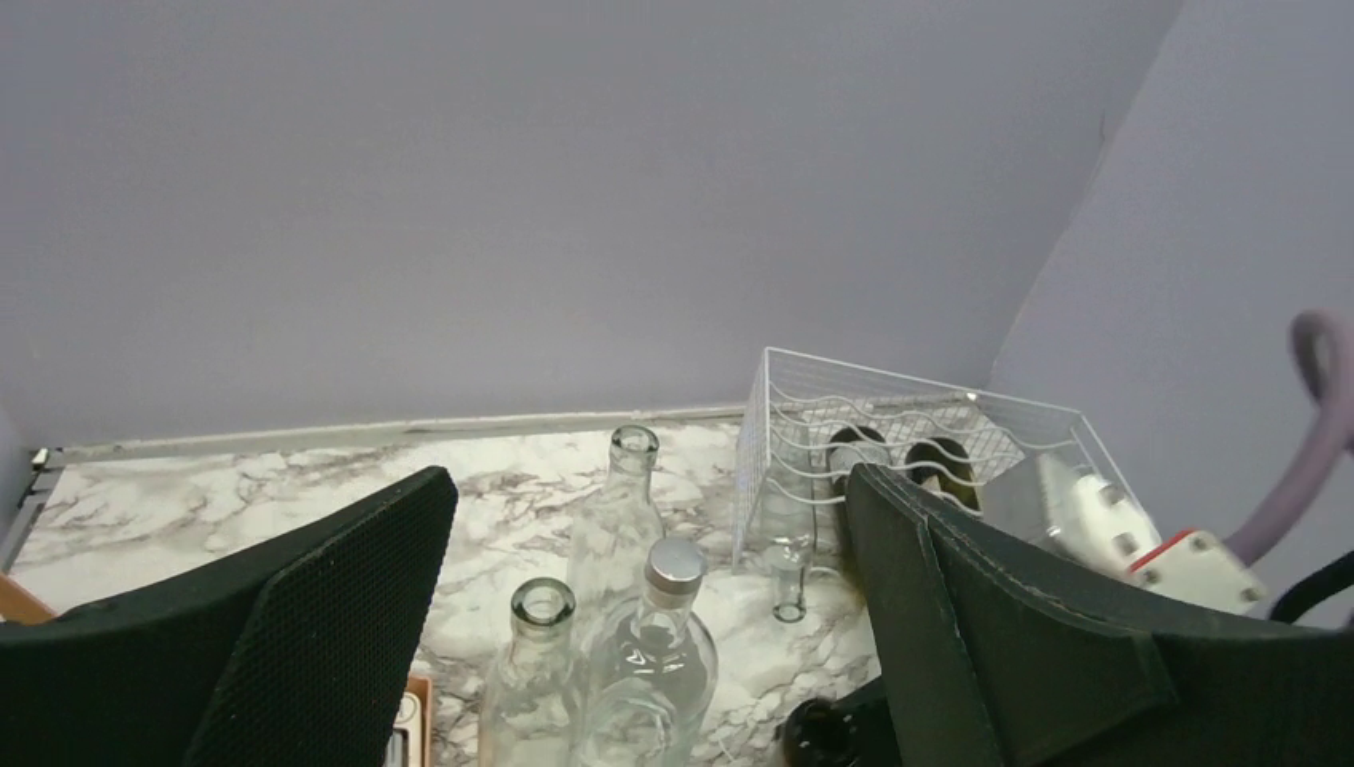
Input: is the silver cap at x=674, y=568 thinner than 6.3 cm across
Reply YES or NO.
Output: YES
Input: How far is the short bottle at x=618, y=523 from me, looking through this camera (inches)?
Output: 17.5
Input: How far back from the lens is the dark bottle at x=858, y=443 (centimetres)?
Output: 77.4
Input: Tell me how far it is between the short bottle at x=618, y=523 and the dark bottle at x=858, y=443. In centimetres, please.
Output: 40.7
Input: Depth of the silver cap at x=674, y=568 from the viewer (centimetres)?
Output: 38.2
